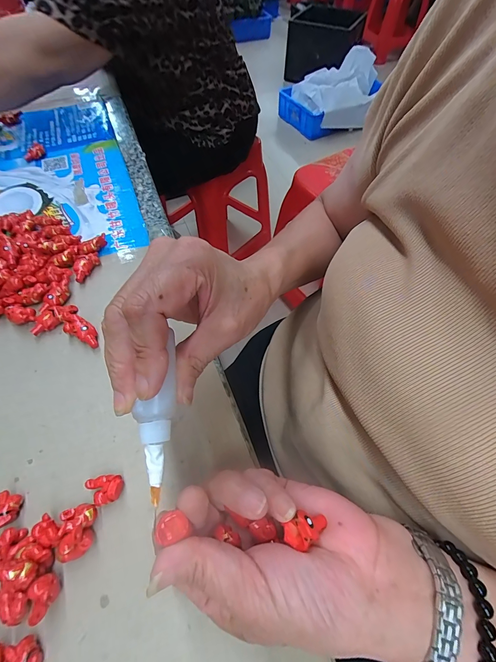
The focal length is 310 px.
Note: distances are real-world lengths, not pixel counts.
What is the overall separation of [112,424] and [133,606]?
0.382 feet

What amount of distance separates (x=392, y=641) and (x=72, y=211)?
476 mm

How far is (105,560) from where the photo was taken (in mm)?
201

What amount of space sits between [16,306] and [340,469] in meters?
0.331

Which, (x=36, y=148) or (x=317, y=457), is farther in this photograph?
(x=36, y=148)

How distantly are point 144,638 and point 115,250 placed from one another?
0.333 meters

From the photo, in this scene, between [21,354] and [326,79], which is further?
[326,79]

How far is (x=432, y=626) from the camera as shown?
0.146 meters

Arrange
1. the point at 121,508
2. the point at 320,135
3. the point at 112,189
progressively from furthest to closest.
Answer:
the point at 320,135 > the point at 112,189 > the point at 121,508

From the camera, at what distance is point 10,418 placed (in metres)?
0.245

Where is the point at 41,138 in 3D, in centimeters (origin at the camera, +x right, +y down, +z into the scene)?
(-32.0, -29.8, 47.5)

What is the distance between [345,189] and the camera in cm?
29.8

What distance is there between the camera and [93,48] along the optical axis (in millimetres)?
466

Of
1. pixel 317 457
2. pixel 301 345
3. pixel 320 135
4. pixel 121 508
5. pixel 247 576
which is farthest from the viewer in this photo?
pixel 320 135

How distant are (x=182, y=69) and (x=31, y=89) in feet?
1.060

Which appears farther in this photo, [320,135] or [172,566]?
[320,135]

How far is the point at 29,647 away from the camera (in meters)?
0.169

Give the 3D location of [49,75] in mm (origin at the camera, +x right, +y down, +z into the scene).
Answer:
(-286, -368, 442)

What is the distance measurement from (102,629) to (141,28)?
754 mm

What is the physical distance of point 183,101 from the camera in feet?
2.288

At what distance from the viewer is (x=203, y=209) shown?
38.18 inches

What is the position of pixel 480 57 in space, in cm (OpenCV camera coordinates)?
(12.0, -14.0, 15.8)

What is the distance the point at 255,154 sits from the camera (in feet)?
3.224
